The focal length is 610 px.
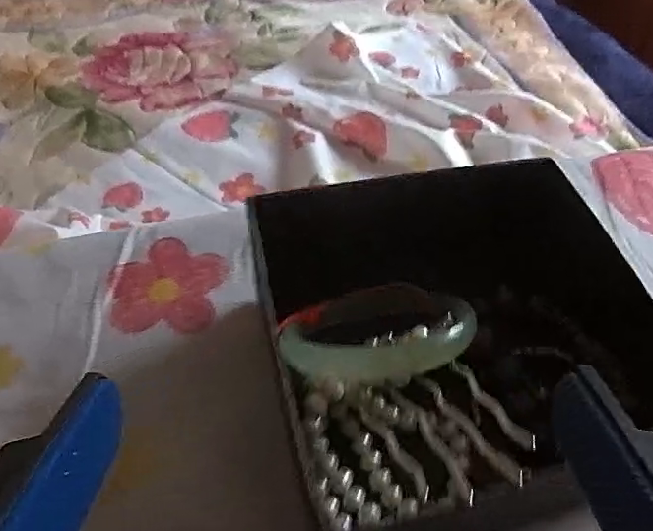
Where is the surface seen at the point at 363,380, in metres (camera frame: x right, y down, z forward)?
(0.012, 0.037, 0.192)

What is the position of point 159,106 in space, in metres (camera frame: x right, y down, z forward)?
(-0.243, -0.225, 0.830)

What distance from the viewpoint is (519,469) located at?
0.647ft

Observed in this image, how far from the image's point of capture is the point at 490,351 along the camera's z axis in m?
0.229

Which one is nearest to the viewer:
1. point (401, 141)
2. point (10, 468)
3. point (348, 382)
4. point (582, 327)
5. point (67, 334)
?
point (10, 468)

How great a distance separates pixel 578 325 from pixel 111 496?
0.186 metres

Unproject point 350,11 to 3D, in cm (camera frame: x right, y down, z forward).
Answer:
(4.3, -47.5, 106.8)

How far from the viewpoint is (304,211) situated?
222 millimetres

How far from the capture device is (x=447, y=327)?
201 mm

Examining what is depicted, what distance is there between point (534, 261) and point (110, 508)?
0.193m

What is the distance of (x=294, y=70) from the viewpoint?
896mm

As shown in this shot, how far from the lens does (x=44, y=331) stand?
244mm

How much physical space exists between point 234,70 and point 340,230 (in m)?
0.752

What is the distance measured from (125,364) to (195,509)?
0.070 m

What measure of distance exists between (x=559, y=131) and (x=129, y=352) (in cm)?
65.7

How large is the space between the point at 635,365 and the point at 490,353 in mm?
57

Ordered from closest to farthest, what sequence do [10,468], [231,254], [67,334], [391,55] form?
[10,468] < [67,334] < [231,254] < [391,55]

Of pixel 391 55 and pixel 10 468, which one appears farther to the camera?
pixel 391 55

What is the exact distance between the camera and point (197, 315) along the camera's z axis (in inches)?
9.98

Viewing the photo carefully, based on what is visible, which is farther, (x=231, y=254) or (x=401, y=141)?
(x=401, y=141)

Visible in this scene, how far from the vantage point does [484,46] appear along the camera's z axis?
0.975m

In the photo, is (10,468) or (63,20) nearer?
(10,468)

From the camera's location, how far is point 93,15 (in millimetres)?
1046
